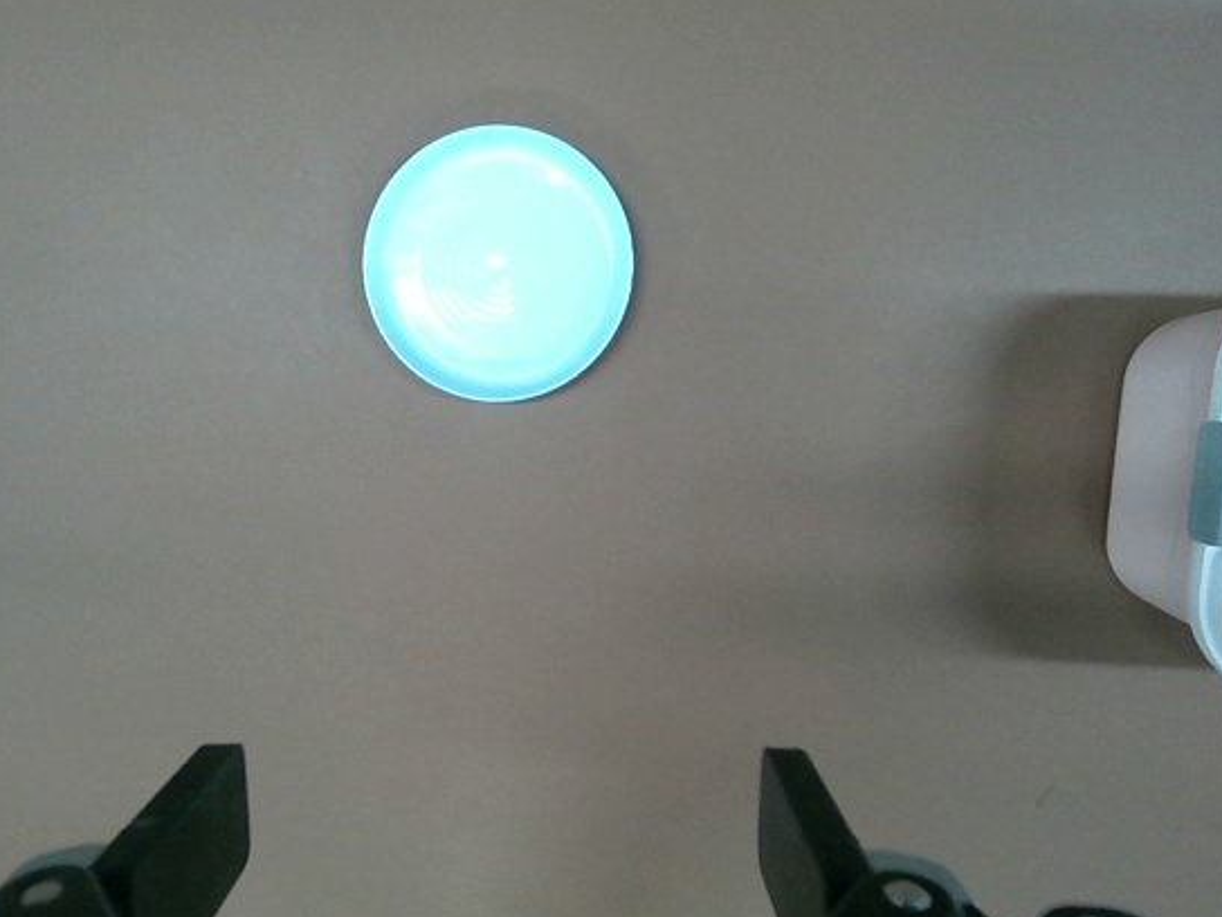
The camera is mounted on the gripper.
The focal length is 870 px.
* **viewer distance to the light blue plate seen at (499, 264):** 60.5 cm.
* **width (the light blue plate seen at (499, 264)):** 18.7 cm.
* **depth to the white box seen at (1202, 493):** 45.6 cm.
